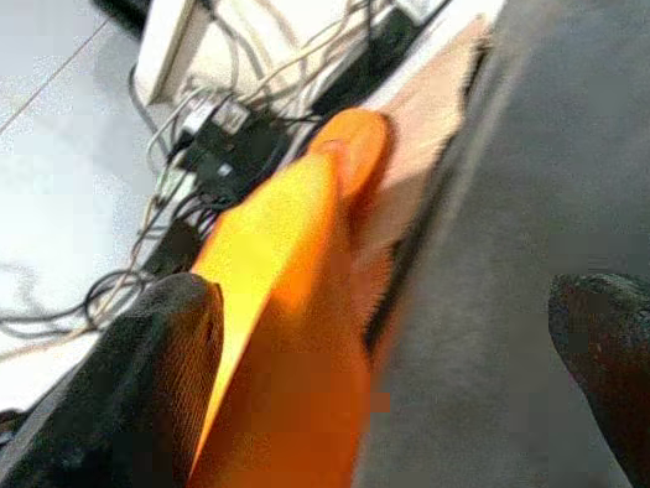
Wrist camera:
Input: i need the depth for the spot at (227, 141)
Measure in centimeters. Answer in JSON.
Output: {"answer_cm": 65.9}
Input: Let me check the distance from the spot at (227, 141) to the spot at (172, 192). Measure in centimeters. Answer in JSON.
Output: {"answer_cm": 11.7}
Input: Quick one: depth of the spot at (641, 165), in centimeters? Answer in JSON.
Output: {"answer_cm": 26.1}
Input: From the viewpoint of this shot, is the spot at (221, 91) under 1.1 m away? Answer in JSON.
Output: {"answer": true}
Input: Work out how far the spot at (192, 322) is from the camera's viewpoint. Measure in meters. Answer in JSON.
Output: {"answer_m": 0.081}
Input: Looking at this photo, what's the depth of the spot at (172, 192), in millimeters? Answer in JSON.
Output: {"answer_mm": 708}
